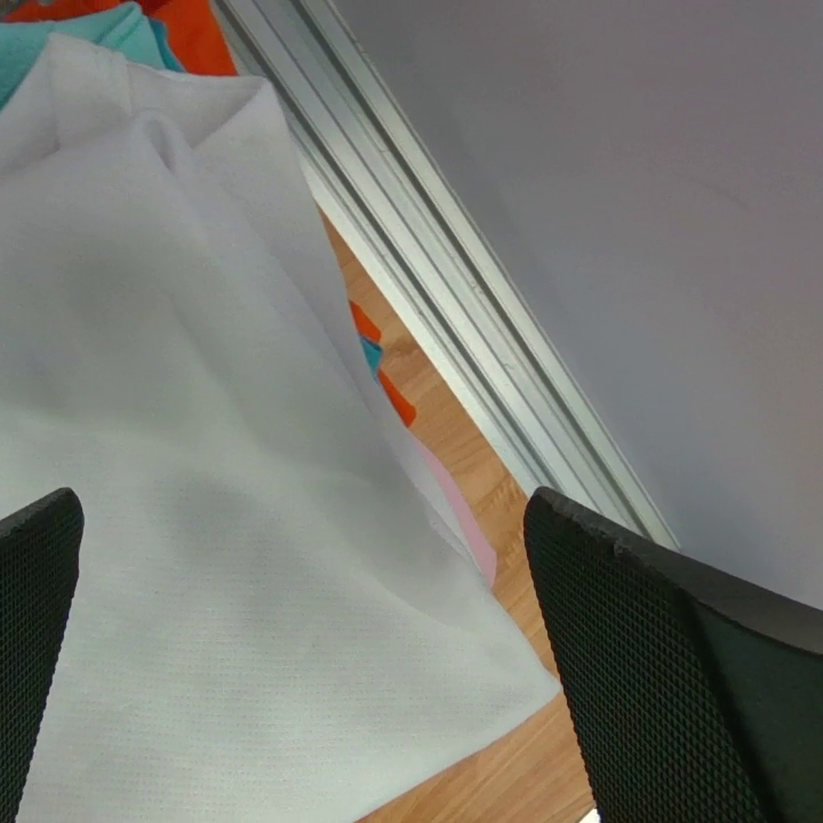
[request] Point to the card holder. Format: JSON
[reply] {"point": null}
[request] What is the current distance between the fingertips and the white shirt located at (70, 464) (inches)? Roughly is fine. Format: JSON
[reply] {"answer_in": 3}
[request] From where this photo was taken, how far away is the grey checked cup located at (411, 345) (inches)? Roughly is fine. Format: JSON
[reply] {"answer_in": null}
